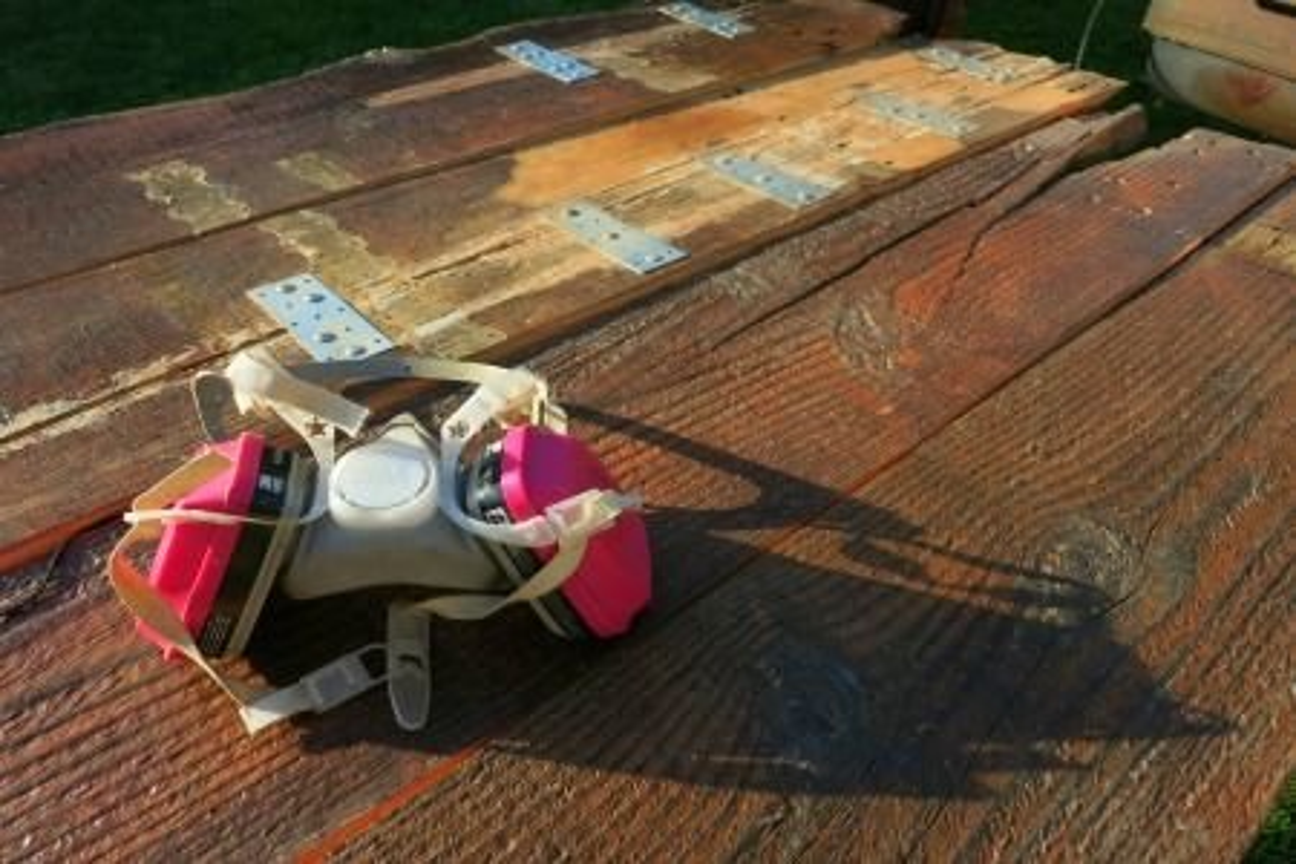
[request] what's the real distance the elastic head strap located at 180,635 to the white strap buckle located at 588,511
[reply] approx. 149 millimeters
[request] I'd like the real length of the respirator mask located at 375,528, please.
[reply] approx. 191 millimeters
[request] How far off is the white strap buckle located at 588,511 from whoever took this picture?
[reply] approx. 637 millimeters
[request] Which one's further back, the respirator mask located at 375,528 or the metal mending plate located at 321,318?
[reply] the metal mending plate
